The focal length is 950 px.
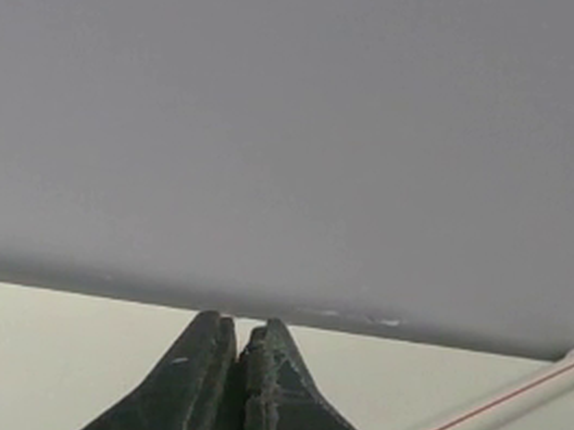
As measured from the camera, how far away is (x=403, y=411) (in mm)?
730

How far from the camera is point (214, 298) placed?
699 millimetres

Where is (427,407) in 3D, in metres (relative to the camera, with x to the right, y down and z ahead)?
(0.110, 0.152, 0.746)

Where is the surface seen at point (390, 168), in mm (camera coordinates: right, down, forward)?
(71, -32, 655)

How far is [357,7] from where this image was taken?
21.57 inches

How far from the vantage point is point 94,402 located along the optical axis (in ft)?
1.963

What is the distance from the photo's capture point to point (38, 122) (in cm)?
56.2

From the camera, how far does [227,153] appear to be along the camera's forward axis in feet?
2.008

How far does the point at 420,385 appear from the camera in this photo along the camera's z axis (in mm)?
758

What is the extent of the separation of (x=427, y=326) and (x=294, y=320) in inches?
4.94

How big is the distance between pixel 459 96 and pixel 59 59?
0.257 m

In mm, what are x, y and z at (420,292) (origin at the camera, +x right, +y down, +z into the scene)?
(109, 63, 772)

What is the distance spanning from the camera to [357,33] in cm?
56.2

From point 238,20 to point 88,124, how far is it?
11.3cm

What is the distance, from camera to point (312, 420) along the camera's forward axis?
9.8cm

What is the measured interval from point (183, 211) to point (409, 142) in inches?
6.30
